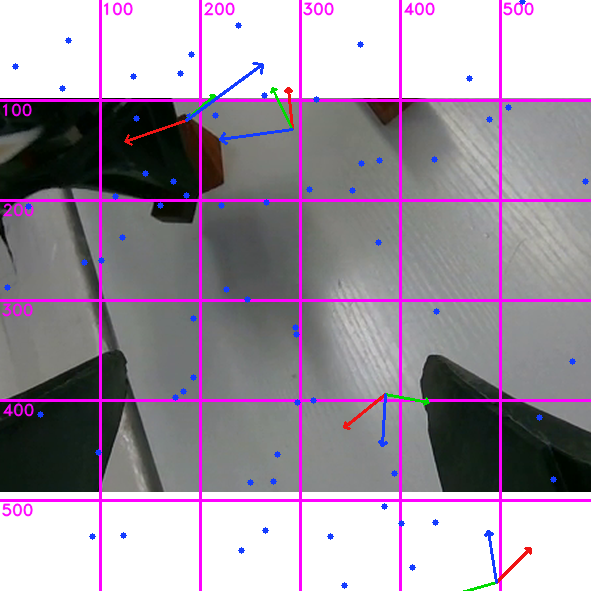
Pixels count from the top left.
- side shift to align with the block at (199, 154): 7 centimeters left
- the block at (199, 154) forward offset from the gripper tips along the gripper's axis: 26 centimeters
